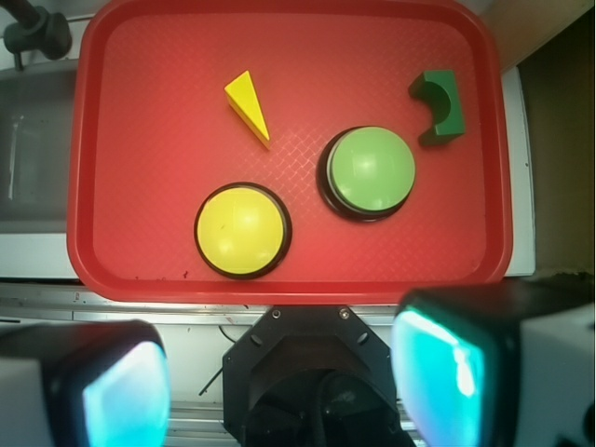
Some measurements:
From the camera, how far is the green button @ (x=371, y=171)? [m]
0.250 m

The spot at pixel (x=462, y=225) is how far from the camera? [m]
0.286 m

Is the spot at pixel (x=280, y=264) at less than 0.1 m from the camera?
No

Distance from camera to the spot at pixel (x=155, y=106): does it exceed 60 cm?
No

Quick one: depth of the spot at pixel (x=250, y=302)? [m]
0.267 m

